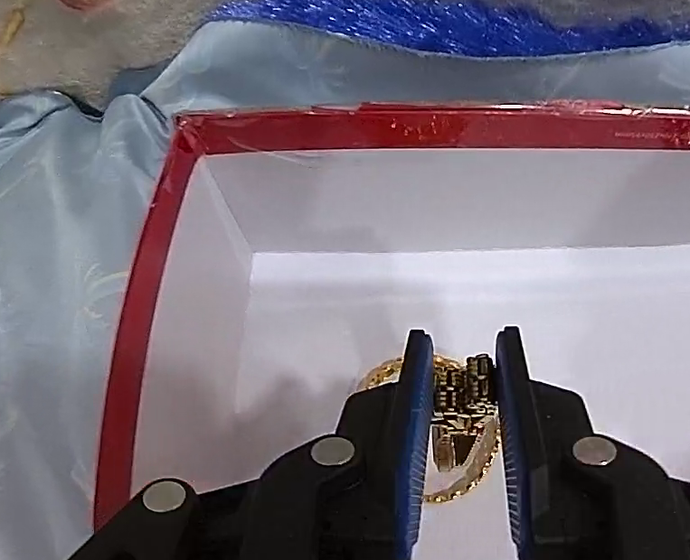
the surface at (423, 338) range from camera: 12cm
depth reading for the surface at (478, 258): 24cm
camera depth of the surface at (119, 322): 15cm
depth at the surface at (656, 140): 16cm
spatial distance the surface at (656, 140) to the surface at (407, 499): 15cm
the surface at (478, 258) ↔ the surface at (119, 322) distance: 15cm
